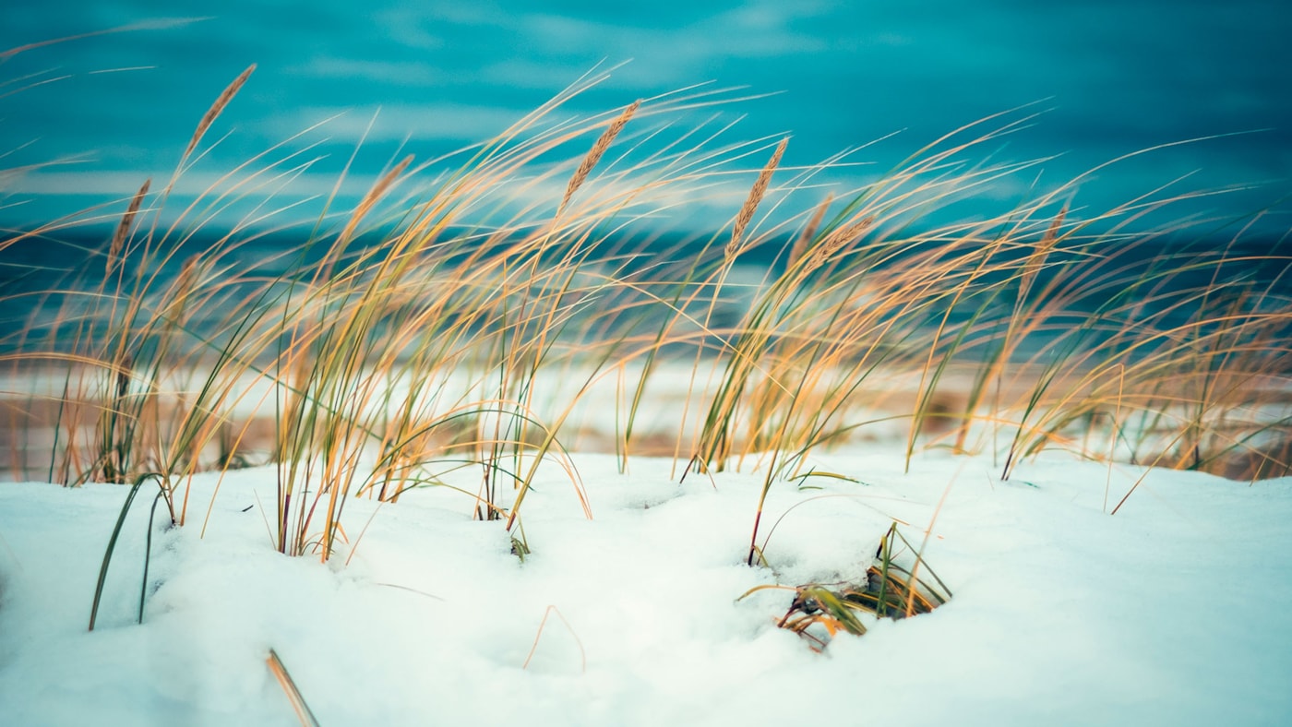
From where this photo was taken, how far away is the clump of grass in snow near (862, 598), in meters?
1.50 m

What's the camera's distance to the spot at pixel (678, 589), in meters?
1.49 m

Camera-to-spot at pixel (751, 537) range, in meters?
1.65 m

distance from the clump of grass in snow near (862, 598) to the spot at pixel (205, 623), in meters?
1.04 m

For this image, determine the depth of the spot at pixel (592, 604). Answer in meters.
1.46 m

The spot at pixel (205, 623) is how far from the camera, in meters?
1.31 m

